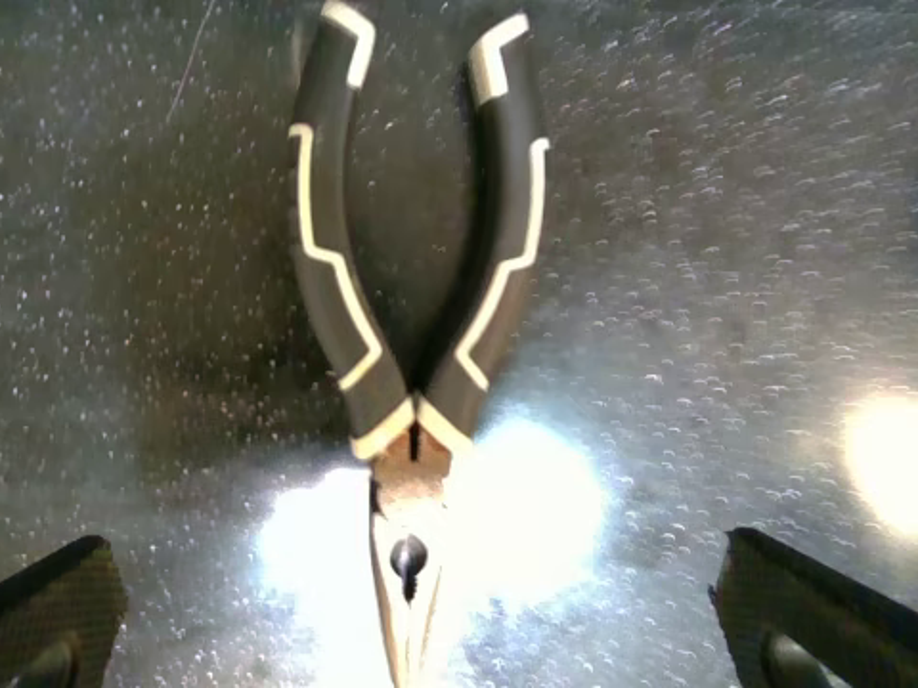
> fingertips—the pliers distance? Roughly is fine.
5 cm
